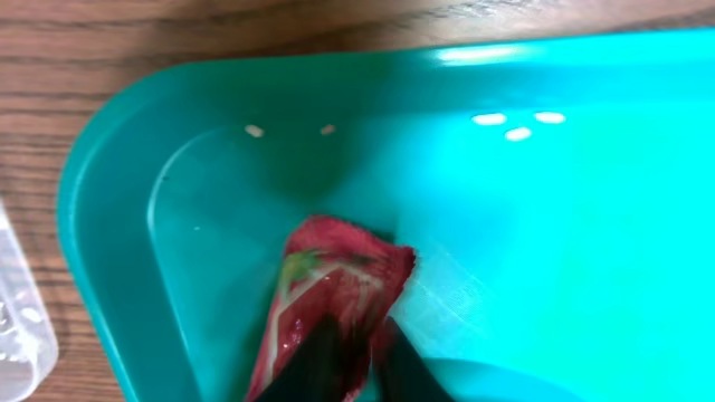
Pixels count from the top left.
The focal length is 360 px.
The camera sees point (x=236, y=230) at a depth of 11 centimeters.
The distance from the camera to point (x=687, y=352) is 11 centimeters.
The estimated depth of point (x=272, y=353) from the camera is 9 centimeters.
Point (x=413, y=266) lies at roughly 10 centimeters from the camera.
